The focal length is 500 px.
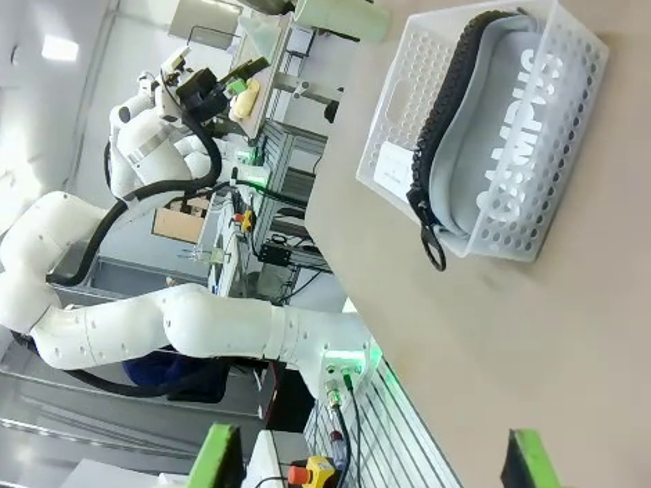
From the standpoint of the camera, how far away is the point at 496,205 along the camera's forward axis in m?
0.37

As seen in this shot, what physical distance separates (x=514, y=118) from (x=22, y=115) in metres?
4.55

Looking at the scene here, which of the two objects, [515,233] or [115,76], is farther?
[115,76]

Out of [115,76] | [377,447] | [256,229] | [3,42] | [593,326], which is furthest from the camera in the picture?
[115,76]

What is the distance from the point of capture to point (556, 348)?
14.98 inches

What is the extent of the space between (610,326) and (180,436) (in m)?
3.71

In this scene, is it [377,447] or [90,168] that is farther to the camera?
[90,168]

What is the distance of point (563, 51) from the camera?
1.084ft

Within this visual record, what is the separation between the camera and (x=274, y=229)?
2.44 m

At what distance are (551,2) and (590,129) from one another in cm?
11.0

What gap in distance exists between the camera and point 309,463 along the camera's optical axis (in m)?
1.03

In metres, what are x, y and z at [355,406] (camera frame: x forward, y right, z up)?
(0.966, 0.059, -0.322)

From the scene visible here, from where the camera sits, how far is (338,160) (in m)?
1.06

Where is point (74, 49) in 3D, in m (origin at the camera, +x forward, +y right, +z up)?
(4.439, -2.525, 2.011)

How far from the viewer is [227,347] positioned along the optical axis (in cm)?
93.0

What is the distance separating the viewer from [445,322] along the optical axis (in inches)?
23.23

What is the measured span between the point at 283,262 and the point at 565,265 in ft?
7.21

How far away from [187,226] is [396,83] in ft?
11.01

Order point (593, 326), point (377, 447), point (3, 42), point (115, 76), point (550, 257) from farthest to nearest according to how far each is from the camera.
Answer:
point (115, 76), point (3, 42), point (377, 447), point (550, 257), point (593, 326)

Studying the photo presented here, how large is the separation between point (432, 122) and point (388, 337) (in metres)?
0.43

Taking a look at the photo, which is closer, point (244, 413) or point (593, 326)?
point (593, 326)

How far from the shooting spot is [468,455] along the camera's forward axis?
469 millimetres

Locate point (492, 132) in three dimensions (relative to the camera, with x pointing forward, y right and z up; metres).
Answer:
(0.379, 0.131, 0.090)
